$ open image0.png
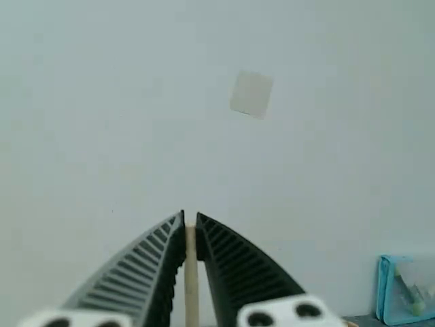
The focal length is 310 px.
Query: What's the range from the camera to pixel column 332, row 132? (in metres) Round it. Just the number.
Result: 0.45
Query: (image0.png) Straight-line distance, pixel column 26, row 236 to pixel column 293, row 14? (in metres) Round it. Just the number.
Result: 0.43
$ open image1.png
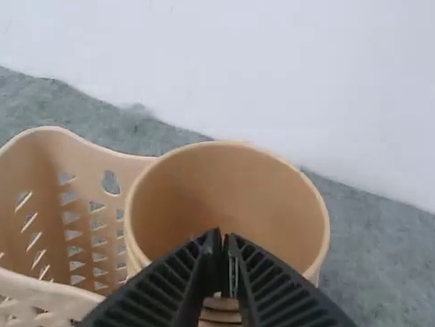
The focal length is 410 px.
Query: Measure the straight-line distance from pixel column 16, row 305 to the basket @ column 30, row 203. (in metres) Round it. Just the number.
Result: 0.08
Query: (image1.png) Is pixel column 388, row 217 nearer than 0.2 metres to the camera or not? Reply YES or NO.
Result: NO
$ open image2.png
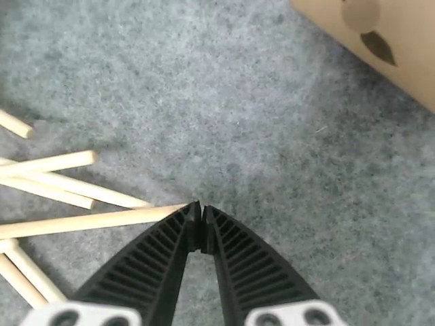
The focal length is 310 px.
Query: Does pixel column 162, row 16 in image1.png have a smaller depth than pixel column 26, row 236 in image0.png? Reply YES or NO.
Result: NO
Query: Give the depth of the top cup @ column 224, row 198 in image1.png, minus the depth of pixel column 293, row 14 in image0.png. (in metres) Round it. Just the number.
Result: -0.19
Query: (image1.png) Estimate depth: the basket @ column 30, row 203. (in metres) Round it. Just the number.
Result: 0.25
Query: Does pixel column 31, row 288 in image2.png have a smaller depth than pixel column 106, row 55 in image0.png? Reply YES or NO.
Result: YES
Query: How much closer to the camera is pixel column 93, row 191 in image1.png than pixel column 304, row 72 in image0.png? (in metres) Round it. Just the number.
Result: 0.16
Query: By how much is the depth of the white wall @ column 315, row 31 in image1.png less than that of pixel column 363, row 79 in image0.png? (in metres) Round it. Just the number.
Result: 0.06
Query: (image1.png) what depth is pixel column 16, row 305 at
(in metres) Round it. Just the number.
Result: 0.18
